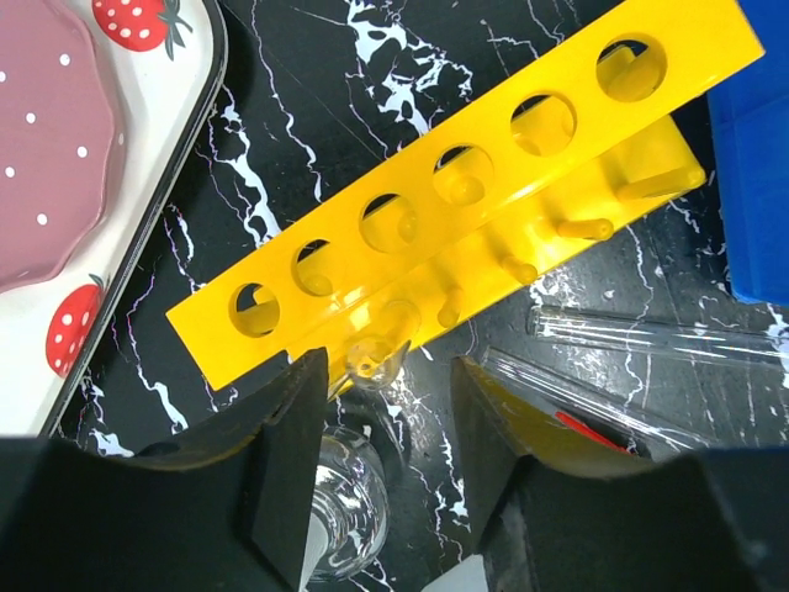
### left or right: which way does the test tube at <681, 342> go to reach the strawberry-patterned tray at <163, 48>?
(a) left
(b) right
(a) left

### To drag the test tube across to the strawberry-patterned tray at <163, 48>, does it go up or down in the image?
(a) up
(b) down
(a) up

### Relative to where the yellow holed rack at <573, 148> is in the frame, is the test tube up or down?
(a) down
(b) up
(a) down

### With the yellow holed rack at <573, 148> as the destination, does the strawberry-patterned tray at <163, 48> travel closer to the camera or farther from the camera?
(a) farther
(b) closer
(b) closer

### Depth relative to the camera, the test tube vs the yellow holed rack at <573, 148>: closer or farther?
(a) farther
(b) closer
(a) farther

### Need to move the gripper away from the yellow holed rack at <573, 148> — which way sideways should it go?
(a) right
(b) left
(b) left

